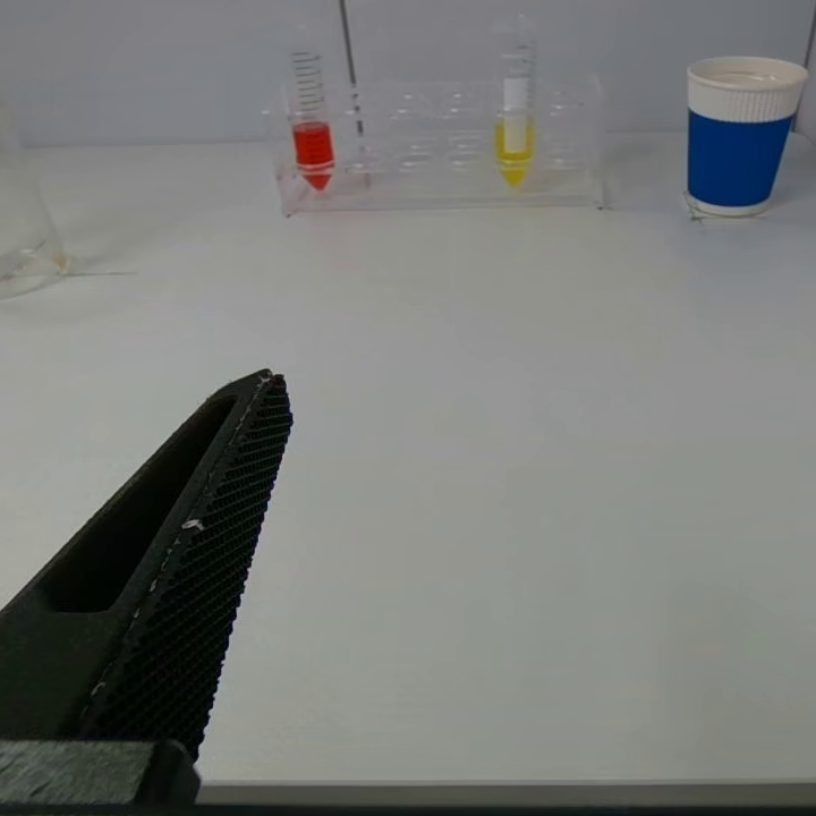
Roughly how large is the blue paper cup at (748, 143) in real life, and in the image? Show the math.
Physical size ≈ 10.8 cm
Edge pixels: (748, 57), (748, 214)
Apparent size = 214 − 57 = 157 px
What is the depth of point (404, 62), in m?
0.642
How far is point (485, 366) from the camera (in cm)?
38.3
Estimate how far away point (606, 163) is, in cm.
60.8
